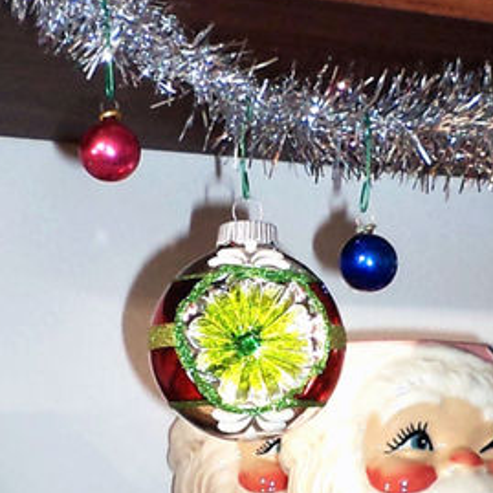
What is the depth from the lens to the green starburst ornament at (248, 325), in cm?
70.4
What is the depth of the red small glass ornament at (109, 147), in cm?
72.3
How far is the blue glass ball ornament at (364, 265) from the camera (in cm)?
83.0
